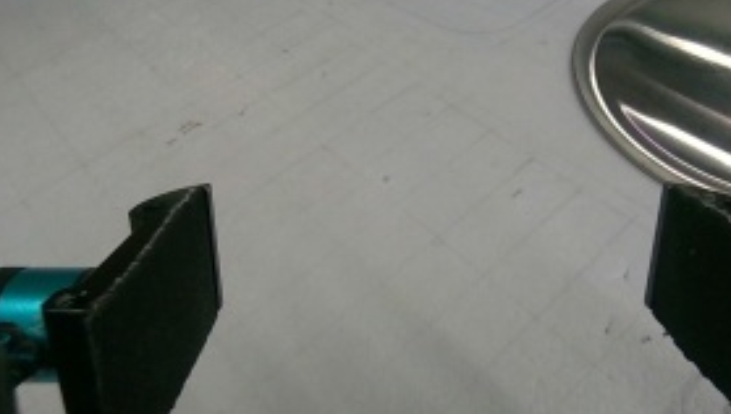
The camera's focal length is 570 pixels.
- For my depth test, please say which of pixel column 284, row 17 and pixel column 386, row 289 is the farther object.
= pixel column 284, row 17
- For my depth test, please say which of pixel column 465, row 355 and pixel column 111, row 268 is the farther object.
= pixel column 465, row 355
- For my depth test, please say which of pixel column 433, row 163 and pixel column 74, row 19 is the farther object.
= pixel column 74, row 19
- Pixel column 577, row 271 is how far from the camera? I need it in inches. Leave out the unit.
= 6.7
